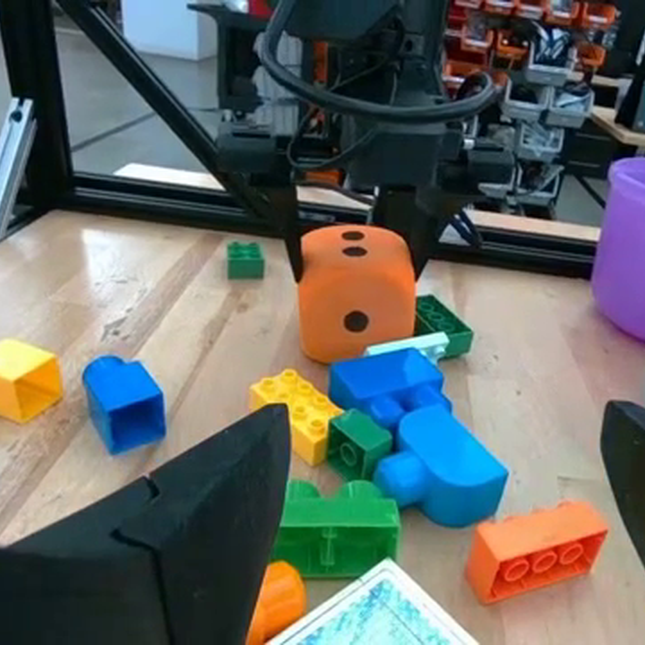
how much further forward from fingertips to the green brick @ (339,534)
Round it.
4 inches.

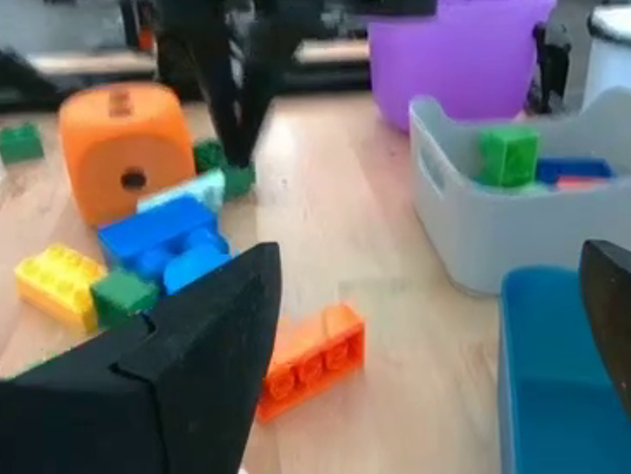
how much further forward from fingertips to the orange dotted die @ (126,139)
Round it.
10 inches.

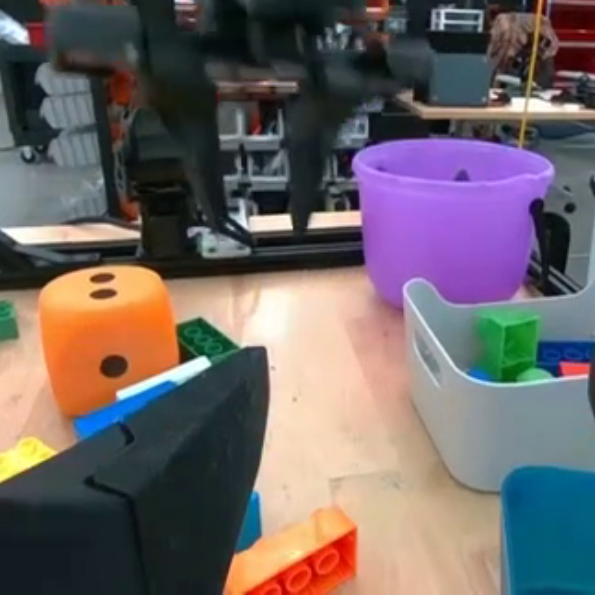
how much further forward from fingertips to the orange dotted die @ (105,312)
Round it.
10 inches.

